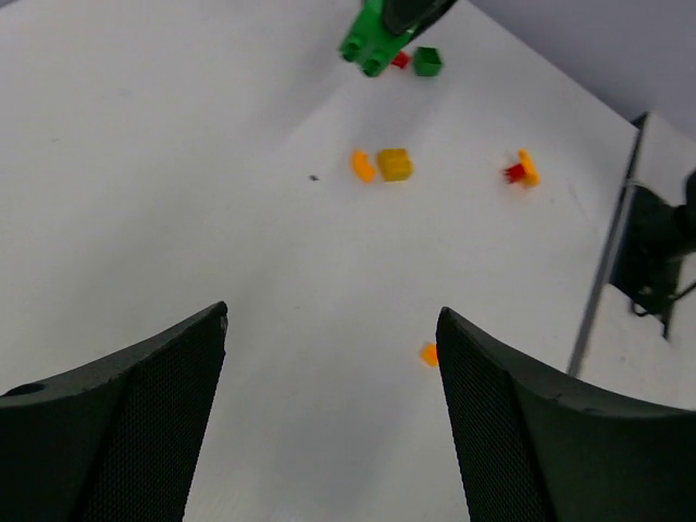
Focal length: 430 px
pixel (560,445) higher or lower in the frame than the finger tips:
Lower
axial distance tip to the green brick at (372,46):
7 in
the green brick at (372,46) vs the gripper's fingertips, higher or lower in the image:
Higher
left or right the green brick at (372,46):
Right
